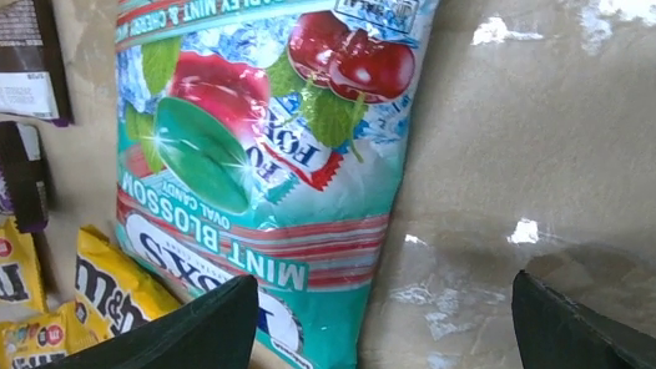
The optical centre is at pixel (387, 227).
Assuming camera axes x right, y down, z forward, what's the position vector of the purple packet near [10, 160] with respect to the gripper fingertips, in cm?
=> [-20.7, -5.5, 11.8]
